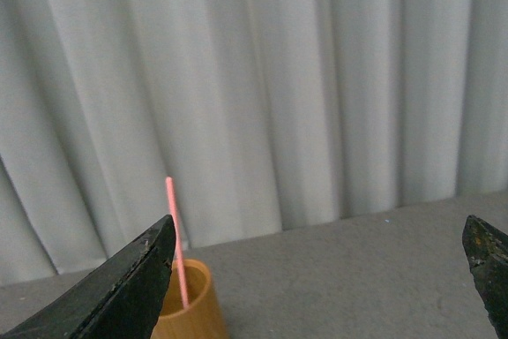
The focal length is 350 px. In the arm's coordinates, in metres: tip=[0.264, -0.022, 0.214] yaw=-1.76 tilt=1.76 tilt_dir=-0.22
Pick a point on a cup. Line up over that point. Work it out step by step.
Cup: at (192, 330)
Spot straight below the gripper: below the picture
Offset right in the picture ≈ -0.131 m
Offset up in the picture ≈ 0.178 m
Picture right, in the arm's axes = (cos(yaw), sin(yaw)) = (cos(-1.76), sin(-1.76)) = (-0.188, -0.982)
Picture up, in the arm's axes = (-sin(yaw), cos(yaw)) = (0.982, -0.188)
Move = offset right × picture right + offset up × picture up = -0.131 × (-0.188, -0.982) + 0.178 × (0.982, -0.188) = (0.199, 0.095) m
Target = tip + move = (0.264, -0.022) + (0.199, 0.095) = (0.463, 0.073) m
Distance to move = √(0.199² + 0.095²) = 0.221 m
Lined up before the move (within 0.02 m)? 0.221 ≥ 0.02, so no
